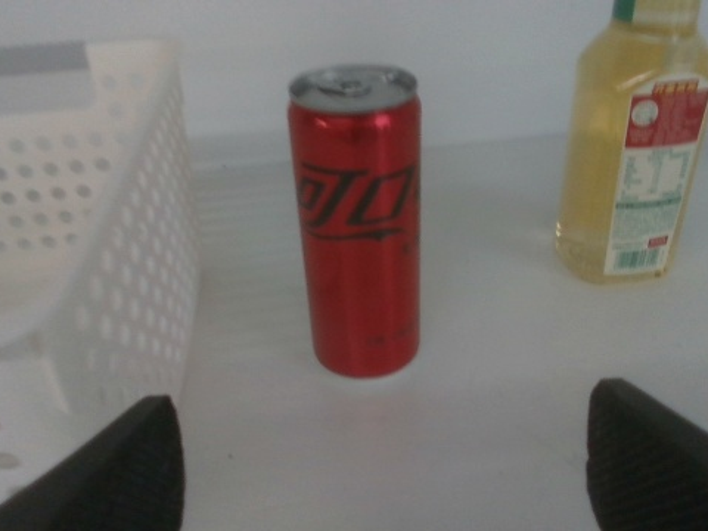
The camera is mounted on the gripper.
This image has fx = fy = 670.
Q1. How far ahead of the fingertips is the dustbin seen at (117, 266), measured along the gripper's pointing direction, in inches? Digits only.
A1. 4.5

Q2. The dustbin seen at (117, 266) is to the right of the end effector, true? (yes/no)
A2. no

